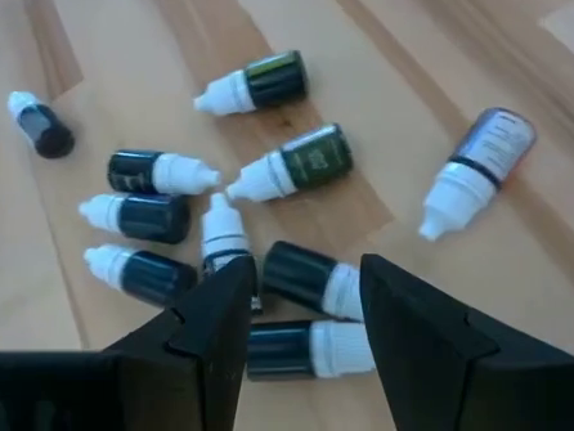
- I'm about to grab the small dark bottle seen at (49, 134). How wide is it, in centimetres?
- About 1.6 cm.
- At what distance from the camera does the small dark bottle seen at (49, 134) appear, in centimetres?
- About 19.4 cm.
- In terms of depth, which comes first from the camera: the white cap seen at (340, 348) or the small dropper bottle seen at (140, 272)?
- The white cap.
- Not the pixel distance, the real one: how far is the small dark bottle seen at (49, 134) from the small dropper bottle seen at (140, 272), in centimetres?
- About 8.9 cm.
